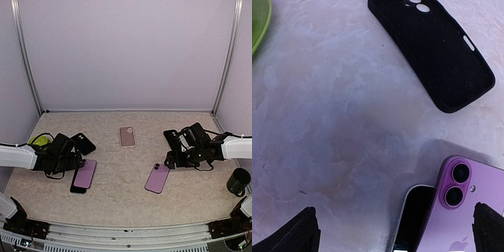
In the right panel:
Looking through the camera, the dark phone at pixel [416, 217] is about 12.5 cm away.
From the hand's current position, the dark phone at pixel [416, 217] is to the right.
